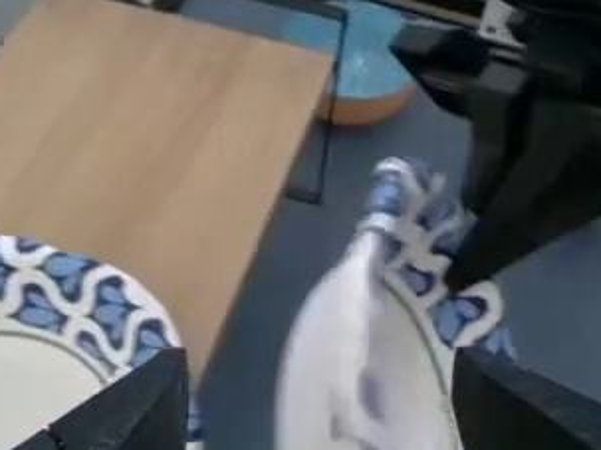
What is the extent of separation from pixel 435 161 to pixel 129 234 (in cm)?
30.9

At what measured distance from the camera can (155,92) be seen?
1.237 ft

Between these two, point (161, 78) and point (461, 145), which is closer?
point (161, 78)

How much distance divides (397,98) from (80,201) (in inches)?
11.96

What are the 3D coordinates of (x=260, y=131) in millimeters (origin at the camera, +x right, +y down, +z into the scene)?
(-23, -52, 363)

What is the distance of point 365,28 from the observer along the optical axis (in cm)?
57.5

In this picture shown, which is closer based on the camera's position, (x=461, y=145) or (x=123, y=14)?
(x=123, y=14)

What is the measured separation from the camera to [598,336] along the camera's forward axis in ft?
1.53

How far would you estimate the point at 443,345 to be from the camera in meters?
0.27

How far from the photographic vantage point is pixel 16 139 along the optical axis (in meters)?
0.35

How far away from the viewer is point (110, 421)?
74mm

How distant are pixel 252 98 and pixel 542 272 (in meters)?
0.26

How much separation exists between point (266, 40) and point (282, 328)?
0.20 m

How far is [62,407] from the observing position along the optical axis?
0.27 m

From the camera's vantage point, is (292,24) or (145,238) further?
(292,24)

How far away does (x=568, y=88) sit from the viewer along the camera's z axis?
0.25 metres

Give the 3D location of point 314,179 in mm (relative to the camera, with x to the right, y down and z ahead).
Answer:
(10, -37, 536)

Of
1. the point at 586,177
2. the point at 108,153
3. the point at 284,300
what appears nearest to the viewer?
the point at 586,177

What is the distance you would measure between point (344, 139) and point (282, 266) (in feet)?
0.45

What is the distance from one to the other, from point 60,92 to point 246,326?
203 mm

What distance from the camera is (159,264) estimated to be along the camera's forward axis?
31.0 cm

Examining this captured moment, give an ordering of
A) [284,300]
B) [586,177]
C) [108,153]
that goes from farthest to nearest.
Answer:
1. [284,300]
2. [108,153]
3. [586,177]

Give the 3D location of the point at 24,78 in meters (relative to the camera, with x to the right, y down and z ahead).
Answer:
(-0.164, -0.087, 0.376)
